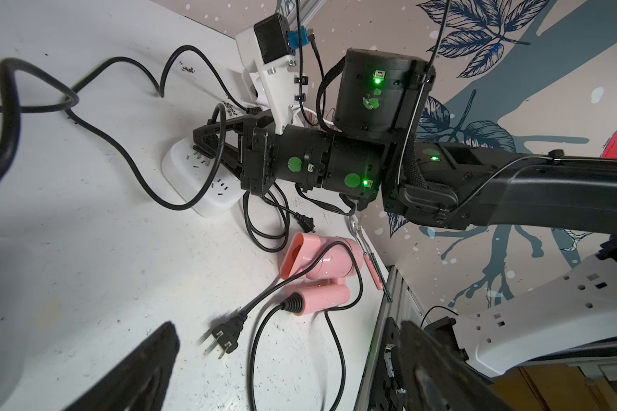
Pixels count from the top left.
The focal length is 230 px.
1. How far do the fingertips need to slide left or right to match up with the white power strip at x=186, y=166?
left: 11.6 cm
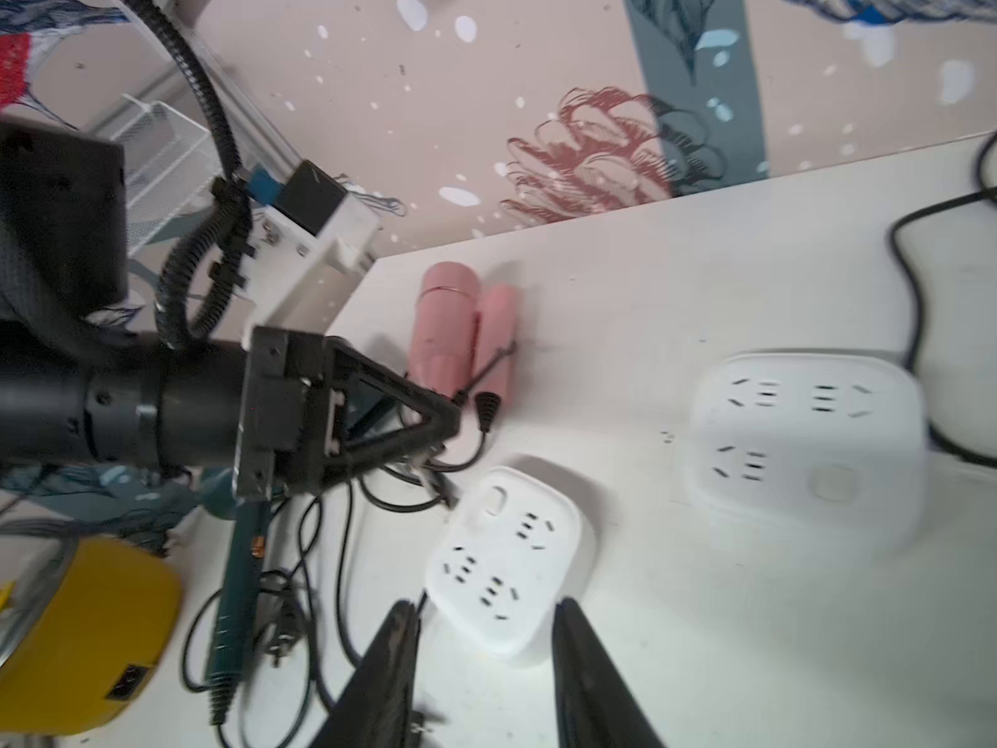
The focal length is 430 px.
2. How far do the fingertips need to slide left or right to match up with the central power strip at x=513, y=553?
right: 1.8 cm
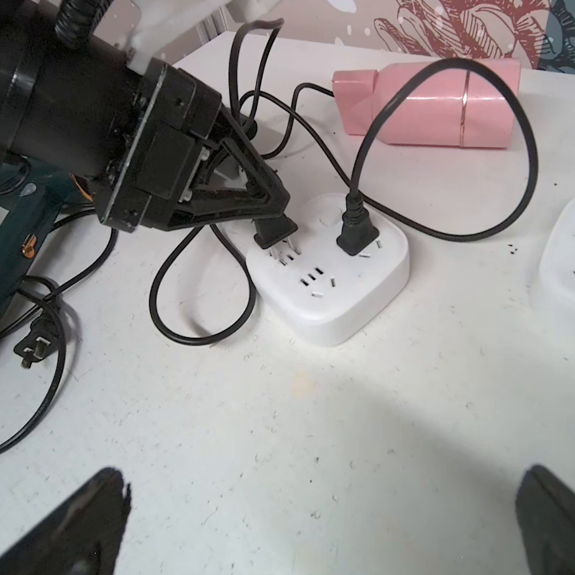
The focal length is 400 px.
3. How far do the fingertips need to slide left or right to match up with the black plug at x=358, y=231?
right: 2.2 cm
